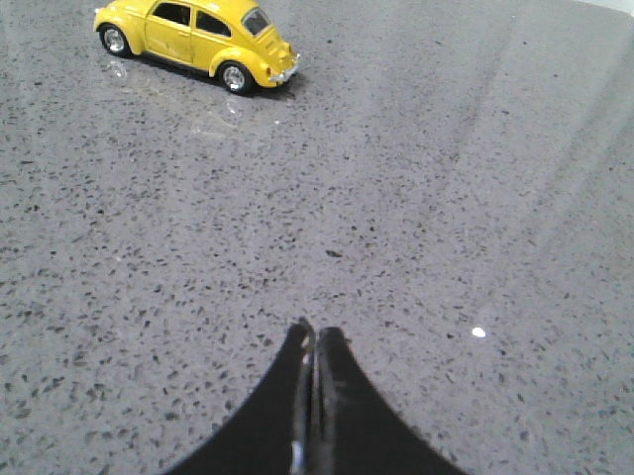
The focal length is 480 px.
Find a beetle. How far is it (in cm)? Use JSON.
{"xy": [193, 39], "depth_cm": 25.2}
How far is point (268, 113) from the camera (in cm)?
25.1
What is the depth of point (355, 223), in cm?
19.7
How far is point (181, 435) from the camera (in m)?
0.123
